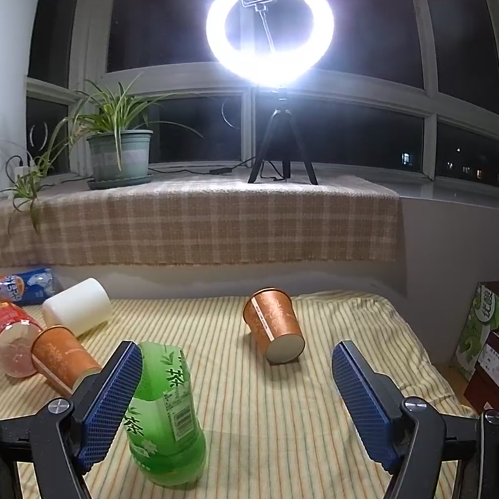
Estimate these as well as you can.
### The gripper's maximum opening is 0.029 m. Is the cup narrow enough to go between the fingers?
No.

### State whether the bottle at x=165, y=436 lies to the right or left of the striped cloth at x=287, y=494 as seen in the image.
Left.

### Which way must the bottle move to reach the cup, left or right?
Right.

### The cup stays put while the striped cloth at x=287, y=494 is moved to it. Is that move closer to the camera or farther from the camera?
Farther.

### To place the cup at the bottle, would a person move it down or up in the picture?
Down.

